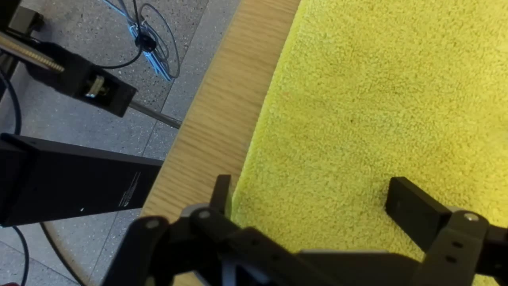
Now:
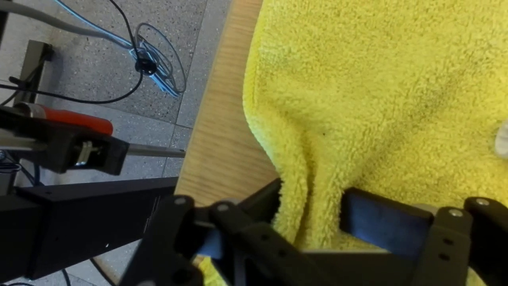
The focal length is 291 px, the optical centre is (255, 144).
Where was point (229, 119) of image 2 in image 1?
[236, 76]
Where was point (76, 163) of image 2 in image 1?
[86, 94]
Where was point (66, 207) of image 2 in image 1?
[49, 159]
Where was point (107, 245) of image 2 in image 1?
[82, 209]
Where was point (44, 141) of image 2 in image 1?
[61, 64]
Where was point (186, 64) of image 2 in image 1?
[180, 56]
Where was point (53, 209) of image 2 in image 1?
[37, 157]
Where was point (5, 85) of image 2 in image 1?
out of view
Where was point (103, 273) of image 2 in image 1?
[60, 256]
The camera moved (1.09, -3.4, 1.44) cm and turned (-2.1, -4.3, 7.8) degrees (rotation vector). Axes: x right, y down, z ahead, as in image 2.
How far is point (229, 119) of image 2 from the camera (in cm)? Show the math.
In image 1: (236, 76)
Lens distortion: small
Corrected for the turn = (236, 76) rotated by (2.1, 4.3, -7.8) degrees = (248, 67)
Disparity in y = 67 - 119 = -52 px
Pixels from centre = 67 - 144 = -77 px
Depth = (focal length * move down - pixels from centre * move ahead) / disparity = (291 * (-3.4) - (-77) * 1.44) / (-52) = (-989.4 - (-110.88)) / (-52) = -878.52 / (-52) = 16.9 cm
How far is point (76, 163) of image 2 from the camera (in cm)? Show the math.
In image 1: (86, 94)
Lens distortion: small
Corrected for the turn = (86, 94) rotated by (2.1, 4.3, -7.8) degrees = (108, 106)
Disparity in y = 106 - 163 = -57 px
Pixels from centre = 106 - 144 = -38 px
Depth = (focal length * move down - pixels from centre * move ahead) / disparity = (291 * (-3.4) - (-38) * 1.44) / (-57) = (-989.4 - (-54.72)) / (-57) = -934.68 / (-57) = 16.4 cm
